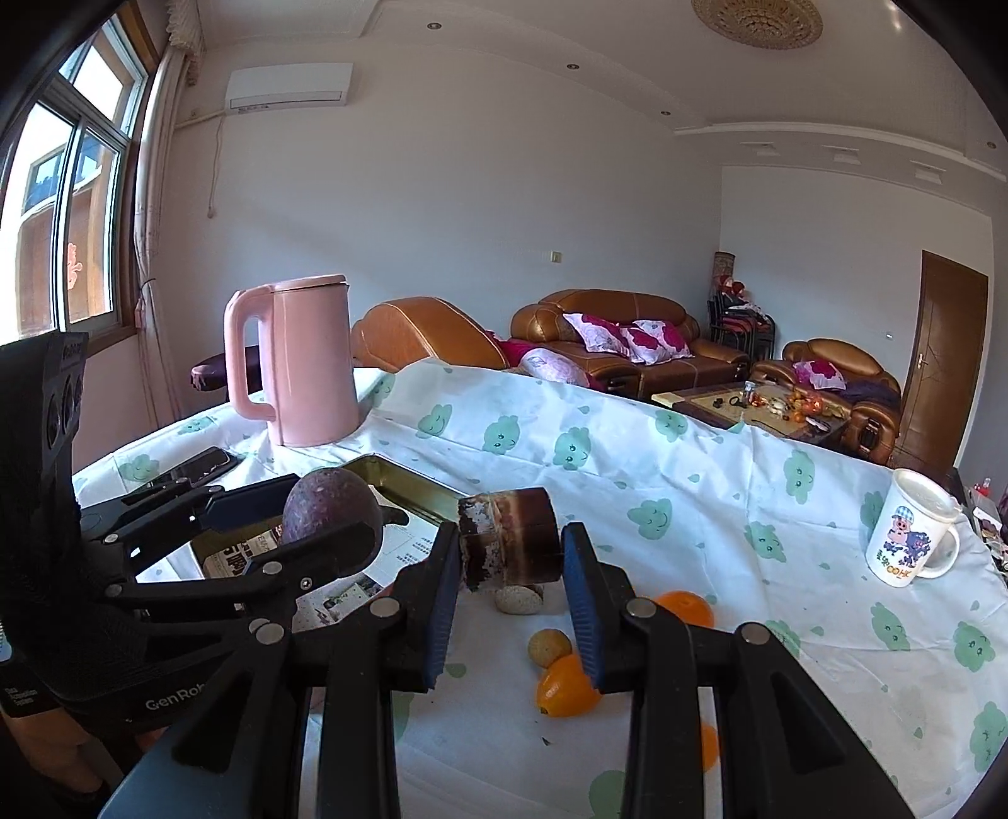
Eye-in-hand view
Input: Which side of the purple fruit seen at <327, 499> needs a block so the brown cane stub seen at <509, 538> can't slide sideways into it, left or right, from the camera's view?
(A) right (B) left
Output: (A)
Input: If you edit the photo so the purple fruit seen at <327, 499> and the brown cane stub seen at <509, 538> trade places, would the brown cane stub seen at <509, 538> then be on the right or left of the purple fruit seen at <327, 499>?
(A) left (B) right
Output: (A)
